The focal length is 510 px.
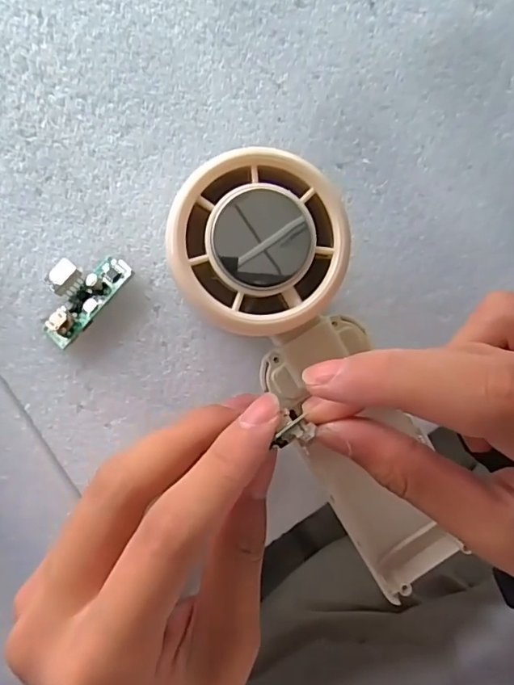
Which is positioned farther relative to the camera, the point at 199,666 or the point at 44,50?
the point at 44,50

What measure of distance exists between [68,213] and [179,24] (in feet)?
0.28

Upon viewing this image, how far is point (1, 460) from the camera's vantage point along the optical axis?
19.7cm

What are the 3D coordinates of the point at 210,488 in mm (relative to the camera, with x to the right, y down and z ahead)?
(-13, 40, 141)

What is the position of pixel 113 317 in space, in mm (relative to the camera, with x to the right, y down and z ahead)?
(-56, -10, 200)

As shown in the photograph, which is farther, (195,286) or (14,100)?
(14,100)

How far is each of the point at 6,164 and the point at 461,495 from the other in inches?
7.84

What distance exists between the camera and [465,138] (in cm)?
21.4

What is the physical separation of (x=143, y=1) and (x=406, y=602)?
1.181 feet

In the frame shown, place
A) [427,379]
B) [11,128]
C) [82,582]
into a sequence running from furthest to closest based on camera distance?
[11,128], [82,582], [427,379]

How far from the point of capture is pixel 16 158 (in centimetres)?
19.8

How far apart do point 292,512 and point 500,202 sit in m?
0.15

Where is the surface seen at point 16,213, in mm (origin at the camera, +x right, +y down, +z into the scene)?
(-92, -49, 197)

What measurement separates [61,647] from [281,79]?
20.7 centimetres

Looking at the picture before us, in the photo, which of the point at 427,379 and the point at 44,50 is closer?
the point at 427,379

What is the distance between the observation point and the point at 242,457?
0.15 m

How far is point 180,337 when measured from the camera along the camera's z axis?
0.666 feet

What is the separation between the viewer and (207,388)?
0.20 metres

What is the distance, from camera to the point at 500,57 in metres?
0.22

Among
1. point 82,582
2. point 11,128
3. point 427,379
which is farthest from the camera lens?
point 11,128

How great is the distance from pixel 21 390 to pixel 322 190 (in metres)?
0.13

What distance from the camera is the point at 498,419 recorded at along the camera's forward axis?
114 mm

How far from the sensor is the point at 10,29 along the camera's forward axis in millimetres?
198
